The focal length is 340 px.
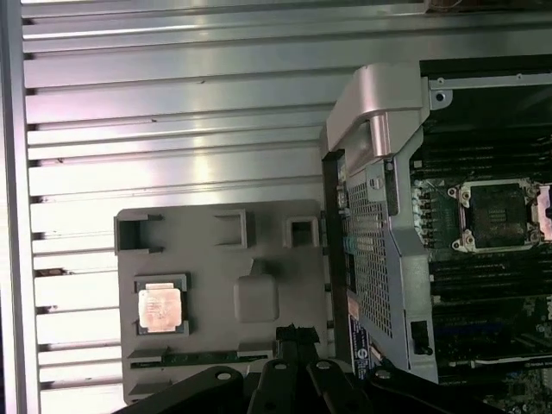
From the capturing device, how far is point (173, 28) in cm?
37.8

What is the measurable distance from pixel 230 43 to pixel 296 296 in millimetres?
287

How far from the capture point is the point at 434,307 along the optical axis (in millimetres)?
351

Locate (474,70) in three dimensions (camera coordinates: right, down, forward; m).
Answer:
(0.123, -0.087, 0.209)

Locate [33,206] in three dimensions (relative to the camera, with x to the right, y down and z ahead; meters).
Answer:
(-0.263, -0.005, 0.365)

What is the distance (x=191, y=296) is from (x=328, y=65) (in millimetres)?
294

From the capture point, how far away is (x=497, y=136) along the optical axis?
36.0cm

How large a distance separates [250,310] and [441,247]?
230 millimetres

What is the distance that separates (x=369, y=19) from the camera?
382mm

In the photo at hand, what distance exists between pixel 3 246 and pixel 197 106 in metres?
0.26

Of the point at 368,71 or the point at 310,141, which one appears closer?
the point at 368,71

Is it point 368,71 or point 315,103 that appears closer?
point 368,71

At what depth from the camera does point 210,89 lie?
0.38m

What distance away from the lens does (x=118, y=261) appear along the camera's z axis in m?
0.36

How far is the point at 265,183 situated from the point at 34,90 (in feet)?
0.90

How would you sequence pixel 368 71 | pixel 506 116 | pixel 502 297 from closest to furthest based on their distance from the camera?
pixel 368 71
pixel 506 116
pixel 502 297

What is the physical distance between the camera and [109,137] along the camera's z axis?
371mm

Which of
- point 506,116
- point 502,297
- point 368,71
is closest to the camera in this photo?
point 368,71

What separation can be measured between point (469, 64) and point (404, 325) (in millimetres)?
165

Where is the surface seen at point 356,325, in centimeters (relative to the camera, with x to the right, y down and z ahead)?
(8.3, 11.8, 35.0)

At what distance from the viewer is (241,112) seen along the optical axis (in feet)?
1.23

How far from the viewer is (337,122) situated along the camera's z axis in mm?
273

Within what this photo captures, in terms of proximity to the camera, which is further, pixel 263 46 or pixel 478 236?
pixel 263 46
